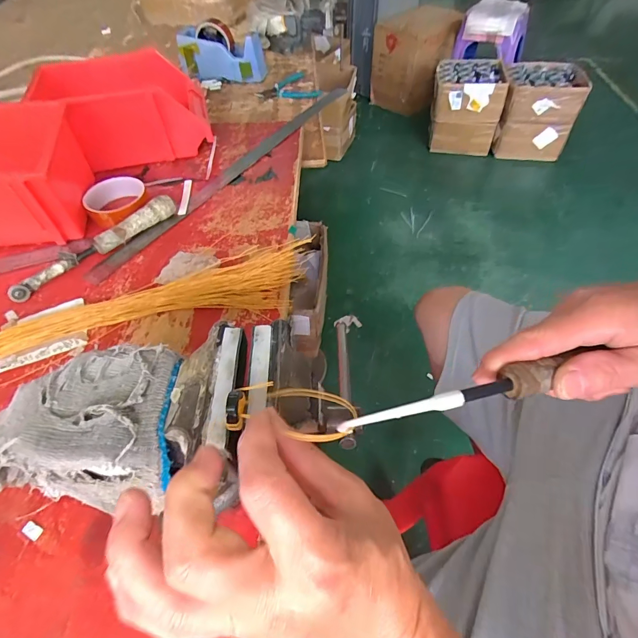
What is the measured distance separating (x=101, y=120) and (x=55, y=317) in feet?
1.040

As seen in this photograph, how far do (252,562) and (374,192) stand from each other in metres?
1.900

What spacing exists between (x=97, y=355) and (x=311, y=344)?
25.76 inches

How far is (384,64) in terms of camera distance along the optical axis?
7.864 feet

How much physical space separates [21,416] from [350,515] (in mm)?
225

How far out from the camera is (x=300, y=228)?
39.31 inches

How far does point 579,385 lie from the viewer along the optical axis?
0.215 metres

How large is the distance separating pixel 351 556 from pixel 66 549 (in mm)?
261

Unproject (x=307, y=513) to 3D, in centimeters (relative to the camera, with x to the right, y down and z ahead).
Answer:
(-0.5, 7.8, 15.1)

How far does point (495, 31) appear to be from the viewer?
197.5 cm

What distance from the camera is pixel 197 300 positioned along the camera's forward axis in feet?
1.408

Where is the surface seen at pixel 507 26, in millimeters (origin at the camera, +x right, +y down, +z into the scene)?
(993, -1544, 1984)

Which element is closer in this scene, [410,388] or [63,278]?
[63,278]

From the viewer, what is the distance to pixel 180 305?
0.429 meters

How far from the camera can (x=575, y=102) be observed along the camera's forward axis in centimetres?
176.6

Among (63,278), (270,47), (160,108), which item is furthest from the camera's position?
(270,47)

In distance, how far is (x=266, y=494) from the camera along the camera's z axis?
0.149 meters

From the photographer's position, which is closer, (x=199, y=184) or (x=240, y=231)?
(x=240, y=231)

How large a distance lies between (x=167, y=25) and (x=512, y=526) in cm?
170.0

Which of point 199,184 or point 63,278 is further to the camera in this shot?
point 199,184

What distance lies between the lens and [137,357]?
0.259 m

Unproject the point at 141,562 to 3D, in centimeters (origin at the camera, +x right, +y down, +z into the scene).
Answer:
(-6.7, 9.1, 14.1)

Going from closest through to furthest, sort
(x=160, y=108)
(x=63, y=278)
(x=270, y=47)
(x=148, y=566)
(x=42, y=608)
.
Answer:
(x=148, y=566) < (x=42, y=608) < (x=63, y=278) < (x=160, y=108) < (x=270, y=47)
